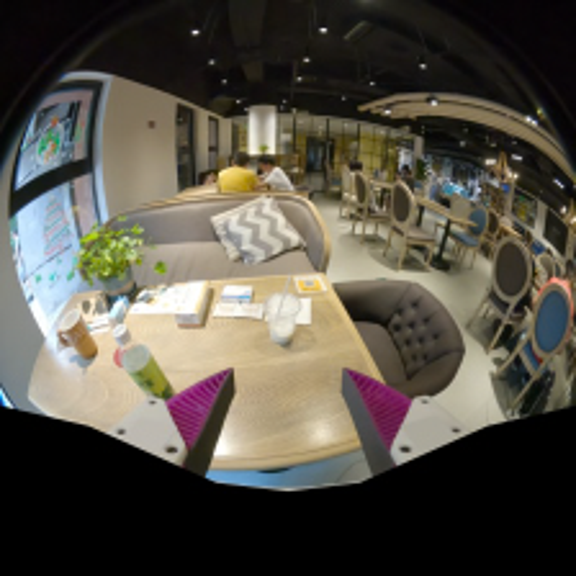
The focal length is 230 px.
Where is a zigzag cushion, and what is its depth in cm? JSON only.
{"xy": [253, 232], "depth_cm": 135.2}
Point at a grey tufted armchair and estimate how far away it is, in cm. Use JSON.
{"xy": [407, 330], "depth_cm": 85.0}
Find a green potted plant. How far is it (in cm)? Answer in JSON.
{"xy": [111, 250], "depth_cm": 55.3}
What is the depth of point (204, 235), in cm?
155.4
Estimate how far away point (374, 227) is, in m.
3.641
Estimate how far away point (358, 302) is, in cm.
95.8
